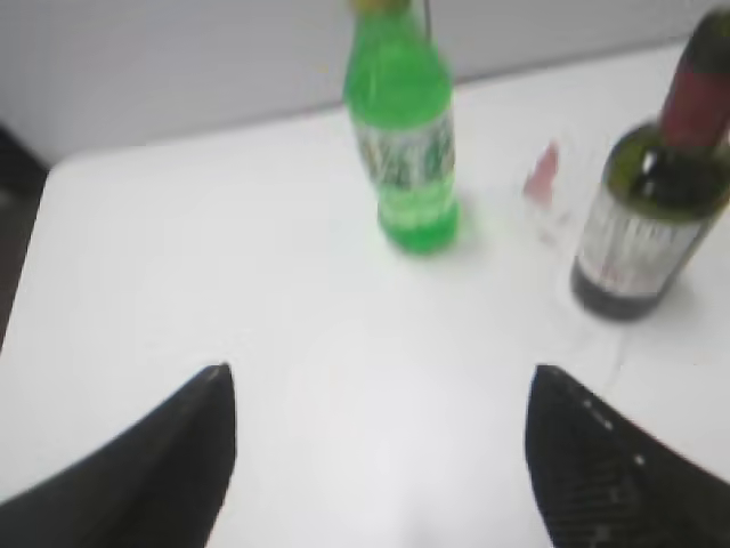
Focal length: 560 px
- to reach the bottle @ column 399, row 80 do the jaws go right? True or false?
- true
- Measured only along the gripper's pointing direction, how far away from the fingertips is the bottle @ column 399, row 80, in cm? No need to be exact.
- 22 cm
- To line the tool tip up with the bottle @ column 399, row 80, do you move up or down in the image?
- up
